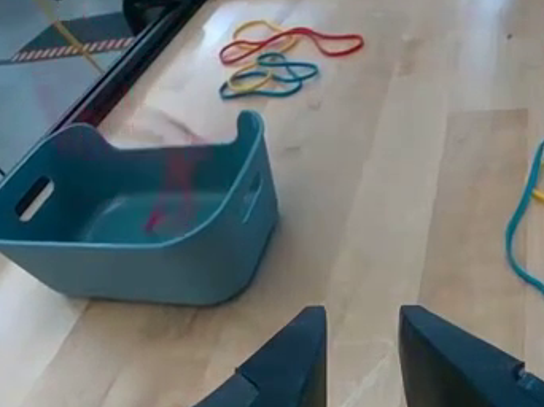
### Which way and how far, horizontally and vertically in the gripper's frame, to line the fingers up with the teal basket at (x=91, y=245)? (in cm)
11.2 centimetres left, then 2.3 centimetres down.

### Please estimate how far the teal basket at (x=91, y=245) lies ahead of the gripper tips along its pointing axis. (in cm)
About 12.2 centimetres.

